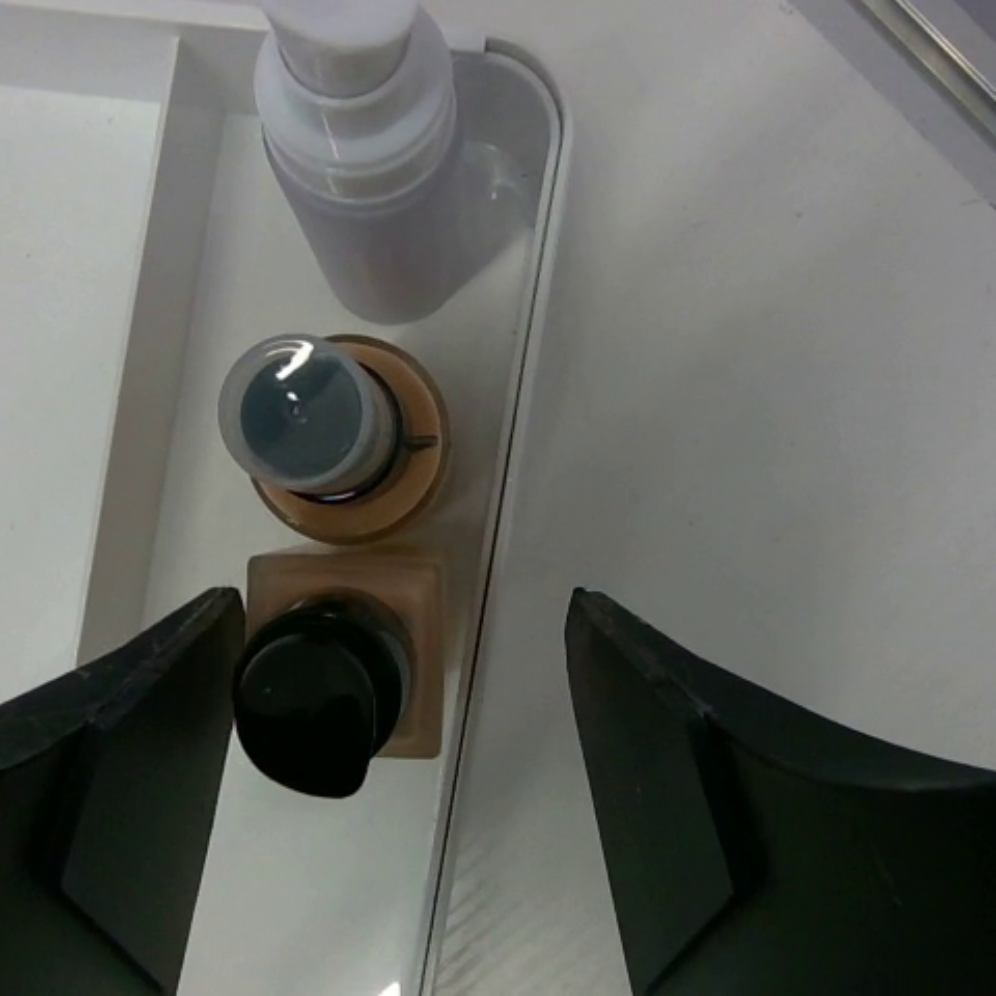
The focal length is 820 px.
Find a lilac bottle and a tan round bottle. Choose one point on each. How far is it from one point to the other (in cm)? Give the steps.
Lilac bottle: pixel (362, 156), depth ≈ 10.9 cm
Tan round bottle: pixel (330, 426), depth ≈ 10.0 cm
Offset in the image plane ≈ 3.7 cm
Depth offset = 10.9 - 10.0 = 0.9 cm
Distance = sqrt(offset in the image plane^2 + depth offset^2) = sqrt(3.7^2 + 0.9^2) = 3.8 cm
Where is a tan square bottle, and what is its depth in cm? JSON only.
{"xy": [337, 696], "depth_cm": 9.8}
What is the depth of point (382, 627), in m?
0.110
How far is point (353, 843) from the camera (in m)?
0.190
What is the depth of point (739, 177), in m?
0.191
